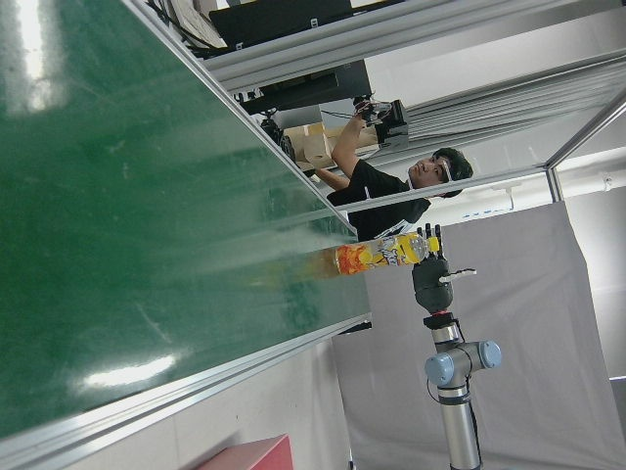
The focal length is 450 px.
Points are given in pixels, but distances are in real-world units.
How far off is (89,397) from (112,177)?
118 millimetres

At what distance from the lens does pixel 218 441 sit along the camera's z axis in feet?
2.45

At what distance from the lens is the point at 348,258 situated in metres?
1.09

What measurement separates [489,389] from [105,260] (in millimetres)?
1661

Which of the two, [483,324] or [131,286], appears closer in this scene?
[131,286]

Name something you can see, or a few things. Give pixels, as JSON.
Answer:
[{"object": "person", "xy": [381, 182]}, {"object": "bottle", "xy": [385, 257]}]

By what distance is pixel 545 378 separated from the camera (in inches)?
62.36

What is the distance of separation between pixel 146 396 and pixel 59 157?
0.436 ft

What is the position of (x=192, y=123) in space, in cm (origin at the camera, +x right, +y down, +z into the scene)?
(-10.5, -9.5, 38.7)

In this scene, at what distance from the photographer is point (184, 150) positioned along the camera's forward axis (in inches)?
14.18

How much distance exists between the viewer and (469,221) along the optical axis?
1761 mm

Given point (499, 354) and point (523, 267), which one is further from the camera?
point (523, 267)

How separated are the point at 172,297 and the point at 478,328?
157.6cm

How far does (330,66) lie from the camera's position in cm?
69.0

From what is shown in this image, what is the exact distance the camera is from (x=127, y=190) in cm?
26.8

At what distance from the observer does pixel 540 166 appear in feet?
5.61

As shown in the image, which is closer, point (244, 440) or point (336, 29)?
point (336, 29)

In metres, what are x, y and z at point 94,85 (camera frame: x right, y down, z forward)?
(-0.125, -0.085, 0.256)
